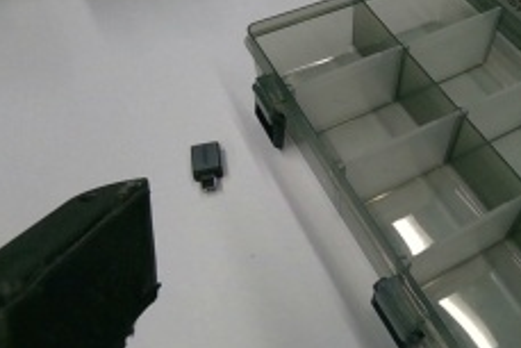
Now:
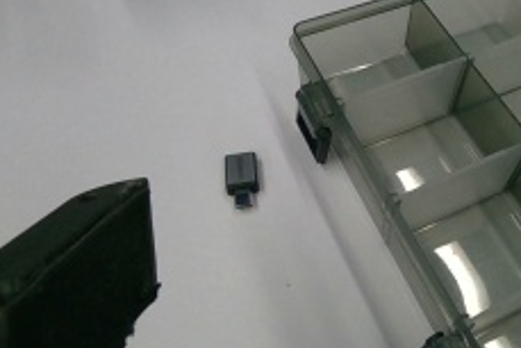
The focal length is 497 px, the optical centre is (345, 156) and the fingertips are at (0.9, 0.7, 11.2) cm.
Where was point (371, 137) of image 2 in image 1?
[324, 124]
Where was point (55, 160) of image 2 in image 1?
[35, 160]
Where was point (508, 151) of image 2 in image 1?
[439, 121]
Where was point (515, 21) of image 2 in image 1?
[450, 18]
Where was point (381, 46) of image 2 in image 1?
[330, 44]
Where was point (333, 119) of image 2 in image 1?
[285, 105]
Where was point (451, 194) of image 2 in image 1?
[393, 163]
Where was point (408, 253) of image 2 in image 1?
[356, 215]
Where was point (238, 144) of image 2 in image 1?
[202, 136]
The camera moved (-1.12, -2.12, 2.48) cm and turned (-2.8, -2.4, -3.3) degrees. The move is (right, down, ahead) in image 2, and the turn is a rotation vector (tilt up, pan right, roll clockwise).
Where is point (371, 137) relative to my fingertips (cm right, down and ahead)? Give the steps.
Match in image 1: (324, 124)
Lens distortion: small
Corrected for the turn = (324, 124) rotated by (2.8, 2.4, 3.3) degrees = (347, 99)
Disparity in y = 99 - 137 = -38 px
Pixels from centre = 99 - 156 = -57 px
Depth = (focal length * move down - pixels from centre * move ahead) / disparity = (497 * (-2.12) - (-57) * 2.48) / (-38) = (-1053.64 - (-141.36)) / (-38) = -912.28 / (-38) = 24.0 cm
Right of the camera = (x - centre x) * depth / focal length = (371 - 345) * 24.0 / 497 = 1.3 cm
Down from the camera = (y - centre y) * depth / focal length = (137 - 156) * 24.0 / 497 = -0.9 cm
Offset = (right, down, depth) - fingertips = (1.3, -0.9, 24.0) - (0.9, 0.7, 11.2) = (0.4, -1.6, 12.8) cm
Between the fingers? no
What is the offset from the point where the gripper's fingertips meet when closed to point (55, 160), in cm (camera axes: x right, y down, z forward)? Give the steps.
Match in image 1: (35, 160)
Lens distortion: small
Corrected for the turn = (35, 160) rotated by (2.8, 2.4, 3.3) degrees = (64, 119)
Disparity in y = 119 - 160 = -41 px
Pixels from centre = 119 - 156 = -37 px
Depth = (focal length * move down - pixels from centre * move ahead) / disparity = (497 * (-2.12) - (-37) * 2.48) / (-41) = (-1053.64 - (-91.76)) / (-41) = -961.88 / (-41) = 23.5 cm
Right of the camera = (x - centre x) * depth / focal length = (55 - 345) * 23.5 / 497 = -13.7 cm
Down from the camera = (y - centre y) * depth / focal length = (160 - 156) * 23.5 / 497 = 0.2 cm
Offset = (right, down, depth) - fingertips = (-13.7, 0.2, 23.5) - (0.9, 0.7, 11.2) = (-14.6, -0.5, 12.3) cm
Between the fingers? no
